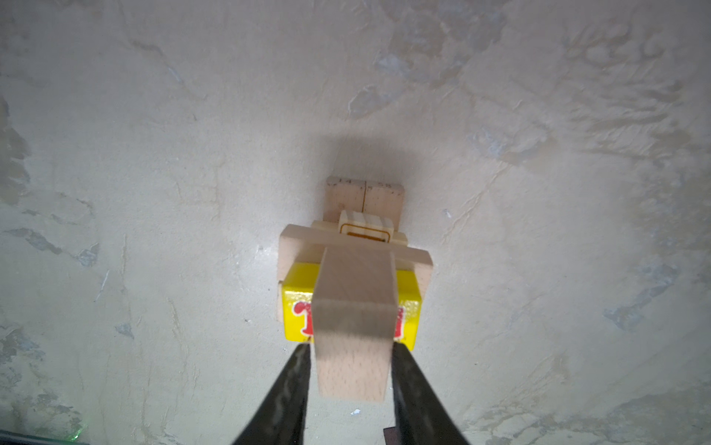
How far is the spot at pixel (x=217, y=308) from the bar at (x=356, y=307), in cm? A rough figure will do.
18 centimeters
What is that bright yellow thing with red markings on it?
A yellow block
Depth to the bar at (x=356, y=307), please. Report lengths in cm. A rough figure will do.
8 centimeters
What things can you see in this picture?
There is a stack of plain wooden blocks, a yellow block with red markings, and two dark gripper fingers over a mottled grey surface.
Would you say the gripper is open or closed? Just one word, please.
Open
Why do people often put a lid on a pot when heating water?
A lid keeps the heat in, so the water boils sooner.
